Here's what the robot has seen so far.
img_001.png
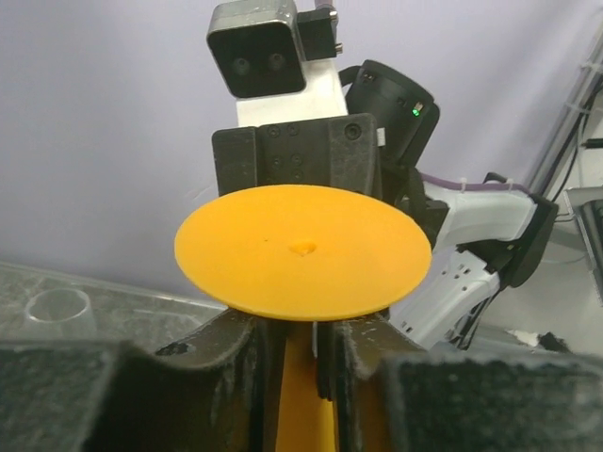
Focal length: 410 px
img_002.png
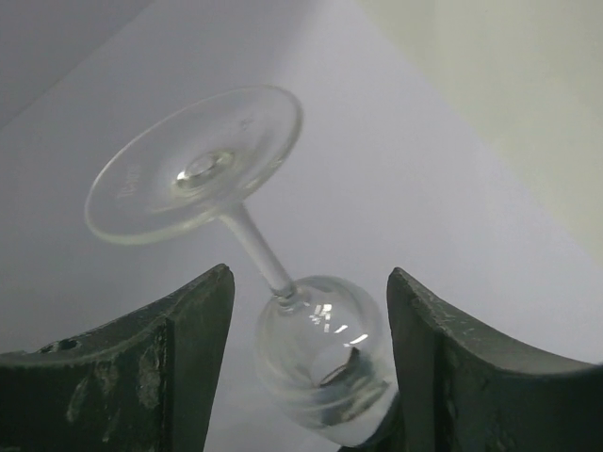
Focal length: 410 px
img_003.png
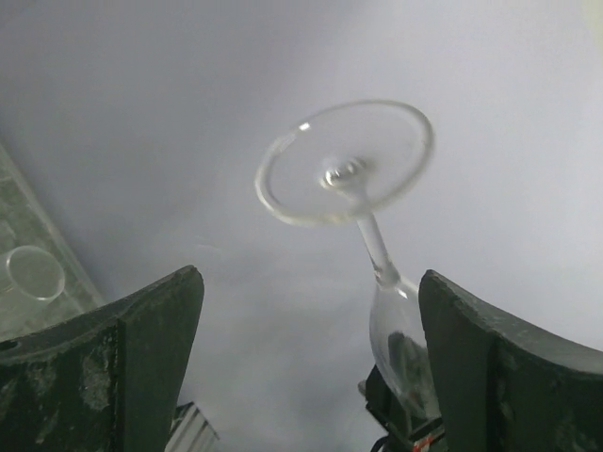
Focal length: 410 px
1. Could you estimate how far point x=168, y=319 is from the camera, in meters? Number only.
0.120
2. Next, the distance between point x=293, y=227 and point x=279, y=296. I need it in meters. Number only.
0.125
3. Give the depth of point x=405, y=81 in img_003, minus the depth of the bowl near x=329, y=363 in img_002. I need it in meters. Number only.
0.427
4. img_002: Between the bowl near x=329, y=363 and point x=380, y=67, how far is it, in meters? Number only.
0.577
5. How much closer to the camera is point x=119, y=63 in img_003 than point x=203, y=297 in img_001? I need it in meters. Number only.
0.124
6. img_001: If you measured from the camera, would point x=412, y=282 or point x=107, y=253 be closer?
point x=412, y=282
